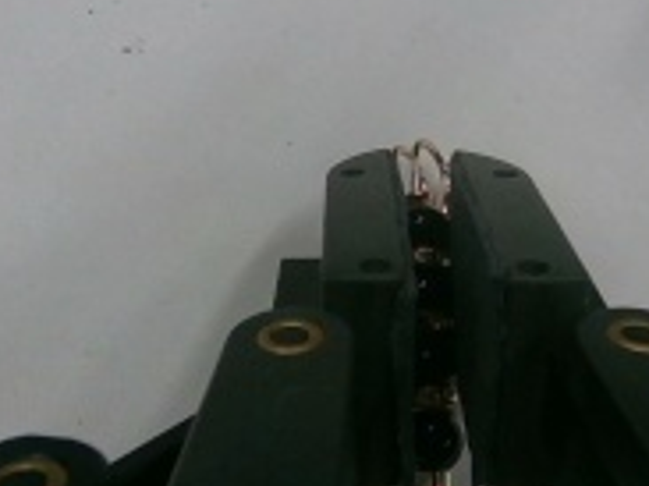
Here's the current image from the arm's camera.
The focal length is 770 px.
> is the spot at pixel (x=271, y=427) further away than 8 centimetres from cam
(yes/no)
no
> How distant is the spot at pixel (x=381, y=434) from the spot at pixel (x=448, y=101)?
about 6.3 centimetres
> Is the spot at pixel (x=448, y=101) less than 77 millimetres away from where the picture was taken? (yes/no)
no
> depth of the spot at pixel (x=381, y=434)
about 8.4 centimetres
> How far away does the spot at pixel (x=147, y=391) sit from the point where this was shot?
about 10.2 centimetres
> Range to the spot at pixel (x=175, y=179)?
about 11.8 centimetres
